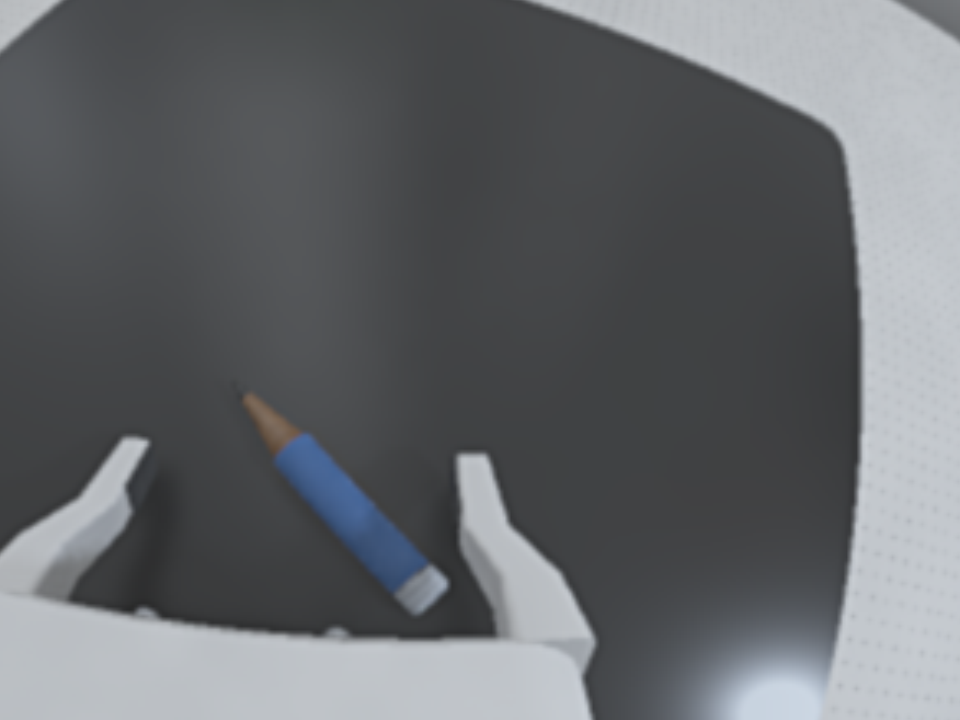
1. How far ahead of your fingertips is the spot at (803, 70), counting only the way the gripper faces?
About 20 cm
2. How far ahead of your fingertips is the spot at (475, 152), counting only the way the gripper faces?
About 11 cm
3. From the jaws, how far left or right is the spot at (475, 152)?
Right: 6 cm
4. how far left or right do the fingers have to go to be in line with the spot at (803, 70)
Right: 28 cm
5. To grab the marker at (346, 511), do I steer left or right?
Right
